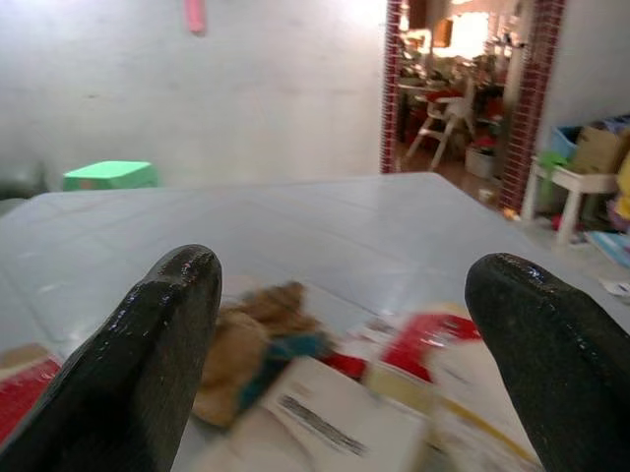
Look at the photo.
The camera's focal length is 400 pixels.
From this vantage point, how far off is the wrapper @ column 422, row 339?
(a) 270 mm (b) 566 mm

a

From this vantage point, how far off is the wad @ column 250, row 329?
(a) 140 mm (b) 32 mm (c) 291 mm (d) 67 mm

c

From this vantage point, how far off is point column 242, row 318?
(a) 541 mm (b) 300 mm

b

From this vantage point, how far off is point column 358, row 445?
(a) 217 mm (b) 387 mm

a

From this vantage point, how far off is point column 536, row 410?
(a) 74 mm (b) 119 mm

a

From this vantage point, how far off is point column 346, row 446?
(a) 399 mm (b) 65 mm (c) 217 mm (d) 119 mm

c

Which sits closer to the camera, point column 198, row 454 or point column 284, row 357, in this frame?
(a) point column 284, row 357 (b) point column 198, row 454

b

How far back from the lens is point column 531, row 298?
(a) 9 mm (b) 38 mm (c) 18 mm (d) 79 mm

d

